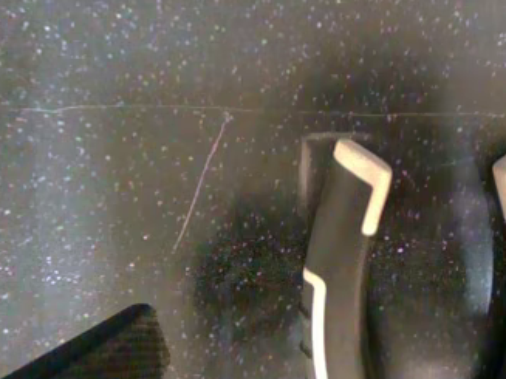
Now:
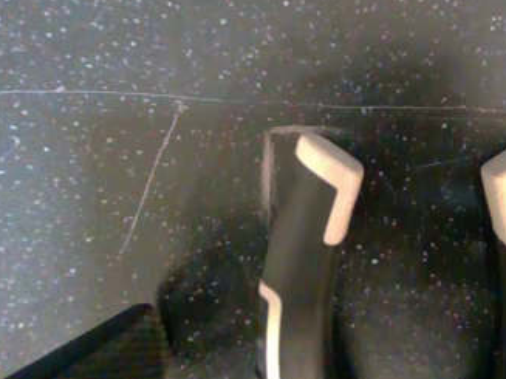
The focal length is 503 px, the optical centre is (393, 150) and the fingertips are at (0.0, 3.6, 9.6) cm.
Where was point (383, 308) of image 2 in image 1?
[408, 292]
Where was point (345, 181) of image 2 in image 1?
[379, 179]
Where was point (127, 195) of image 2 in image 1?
[180, 197]
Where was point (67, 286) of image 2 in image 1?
[127, 279]
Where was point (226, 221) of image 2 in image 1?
[268, 218]
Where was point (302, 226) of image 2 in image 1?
[341, 219]
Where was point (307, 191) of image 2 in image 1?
[345, 188]
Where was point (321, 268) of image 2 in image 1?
[358, 256]
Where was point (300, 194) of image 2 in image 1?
[340, 191]
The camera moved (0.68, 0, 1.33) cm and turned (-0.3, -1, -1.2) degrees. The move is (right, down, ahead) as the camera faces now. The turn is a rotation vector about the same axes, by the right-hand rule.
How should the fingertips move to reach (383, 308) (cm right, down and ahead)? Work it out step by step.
Match in image 1: (408, 292)
Lens distortion: small
Corrected for the turn = (408, 292) rotated by (0.3, 1, 1.2) degrees = (414, 290)
Disparity in x = 414 - 383 = 31 px
Pixels from centre = 414 - 393 = 21 px
Depth = (focal length * move right - pixels from centre * move ahead) / disparity = (503 * 0.68 - 21 * 1.33) / 31 = (342.04 - 27.93) / 31 = 314.11 / 31 = 10.1 cm
Right of the camera = (x - centre x) * depth / focal length = (383 - 393) * 10.1 / 503 = -0.2 cm
Down from the camera = (y - centre y) * depth / focal length = (308 - 150) * 10.1 / 503 = 3.2 cm
Offset = (right, down, depth) - fingertips = (-0.2, 3.2, 10.1) - (0.0, 3.6, 9.6) = (-0.2, -0.4, 0.5) cm
Between the fingers? maybe
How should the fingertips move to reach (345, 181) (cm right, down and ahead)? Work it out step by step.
Match in image 1: (379, 179)
Lens distortion: small
Corrected for the turn = (379, 179) rotated by (0.3, 1, 1.2) degrees = (387, 176)
Disparity in x = 387 - 345 = 42 px
Pixels from centre = 387 - 393 = -6 px
Depth = (focal length * move right - pixels from centre * move ahead) / disparity = (503 * 0.68 - (-6) * 1.33) / 42 = (342.04 - (-7.98)) / 42 = 350.02 / 42 = 8.3 cm
Right of the camera = (x - centre x) * depth / focal length = (345 - 393) * 8.3 / 503 = -0.8 cm
Down from the camera = (y - centre y) * depth / focal length = (181 - 150) * 8.3 / 503 = 0.5 cm
Offset = (right, down, depth) - fingertips = (-0.8, 0.5, 8.3) - (0.0, 3.6, 9.6) = (-0.8, -3.1, -1.3) cm
Between the fingers? no
